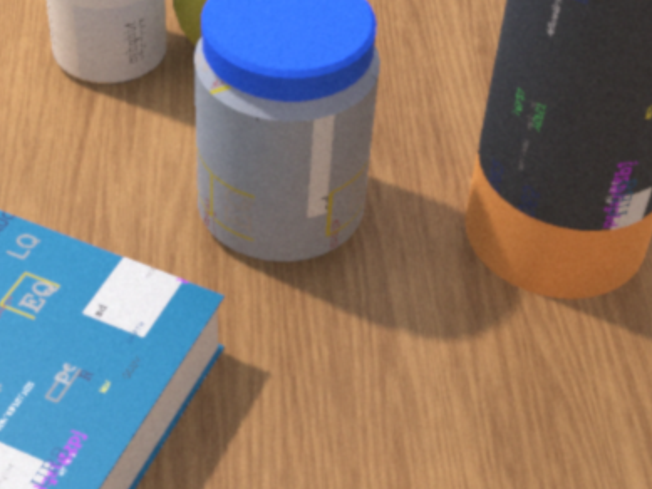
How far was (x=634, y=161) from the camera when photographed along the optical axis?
0.471m

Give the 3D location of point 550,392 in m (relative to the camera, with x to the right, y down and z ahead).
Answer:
(0.084, 0.056, 0.494)

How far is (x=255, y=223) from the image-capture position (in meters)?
0.509

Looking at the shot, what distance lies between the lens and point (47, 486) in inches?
16.53

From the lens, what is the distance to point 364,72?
18.71 inches

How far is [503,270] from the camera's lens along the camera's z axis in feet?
1.732

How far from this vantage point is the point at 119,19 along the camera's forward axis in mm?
566

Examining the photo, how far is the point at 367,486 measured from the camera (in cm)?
46.3

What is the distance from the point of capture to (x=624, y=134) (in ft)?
1.508

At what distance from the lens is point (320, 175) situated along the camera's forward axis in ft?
1.612
